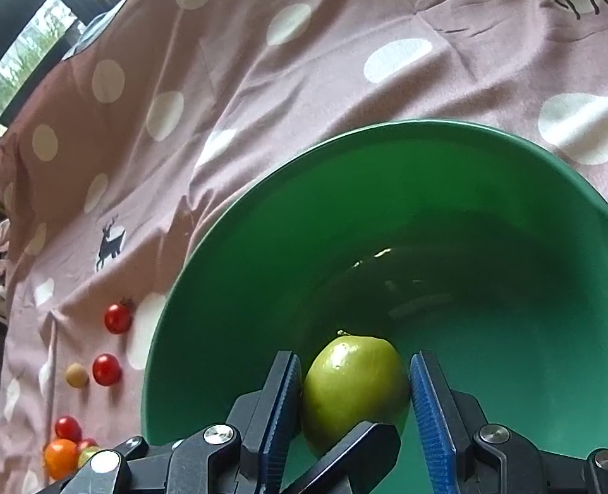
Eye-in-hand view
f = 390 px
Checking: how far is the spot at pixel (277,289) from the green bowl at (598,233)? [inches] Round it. approximately 6 in
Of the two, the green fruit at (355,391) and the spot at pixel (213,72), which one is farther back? the spot at pixel (213,72)
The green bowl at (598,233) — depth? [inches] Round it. approximately 4 in
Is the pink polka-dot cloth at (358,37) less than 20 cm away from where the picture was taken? no
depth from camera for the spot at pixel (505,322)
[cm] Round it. approximately 16 cm
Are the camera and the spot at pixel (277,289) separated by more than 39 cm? no
